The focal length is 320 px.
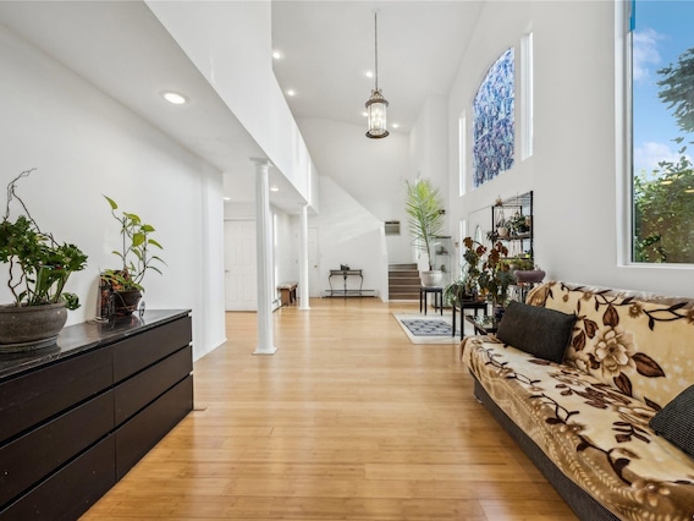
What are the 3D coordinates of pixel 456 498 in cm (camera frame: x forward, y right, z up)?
(158, 53, -116)

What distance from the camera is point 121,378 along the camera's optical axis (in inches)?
69.8

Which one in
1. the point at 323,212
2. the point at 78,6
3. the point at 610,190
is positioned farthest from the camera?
the point at 323,212

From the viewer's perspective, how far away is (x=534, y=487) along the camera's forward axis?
165 centimetres

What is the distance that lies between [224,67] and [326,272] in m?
7.68

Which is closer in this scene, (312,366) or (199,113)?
(199,113)

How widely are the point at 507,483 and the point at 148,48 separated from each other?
304 centimetres

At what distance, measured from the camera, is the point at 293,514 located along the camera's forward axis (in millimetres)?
1492

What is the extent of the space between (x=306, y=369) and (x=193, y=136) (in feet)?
8.53

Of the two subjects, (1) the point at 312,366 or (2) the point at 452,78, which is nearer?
(1) the point at 312,366

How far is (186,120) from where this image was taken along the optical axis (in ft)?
9.09

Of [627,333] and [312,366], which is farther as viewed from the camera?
[312,366]

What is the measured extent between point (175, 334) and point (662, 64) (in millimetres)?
3670

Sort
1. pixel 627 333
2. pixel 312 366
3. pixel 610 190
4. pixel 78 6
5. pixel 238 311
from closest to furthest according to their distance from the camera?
pixel 78 6
pixel 627 333
pixel 610 190
pixel 312 366
pixel 238 311

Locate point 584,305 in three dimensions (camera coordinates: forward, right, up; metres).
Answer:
(2.19, 1.60, -0.30)

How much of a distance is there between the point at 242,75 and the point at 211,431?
9.65 feet

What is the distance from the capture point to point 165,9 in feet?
5.41

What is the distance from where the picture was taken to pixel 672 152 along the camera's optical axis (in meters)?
1.96

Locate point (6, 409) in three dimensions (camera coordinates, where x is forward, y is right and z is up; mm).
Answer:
(1171, -1242, -542)

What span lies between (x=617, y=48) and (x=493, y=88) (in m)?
3.07

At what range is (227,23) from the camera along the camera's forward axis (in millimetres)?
2610

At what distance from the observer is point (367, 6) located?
17.0 ft

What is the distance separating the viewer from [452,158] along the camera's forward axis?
6.87 m
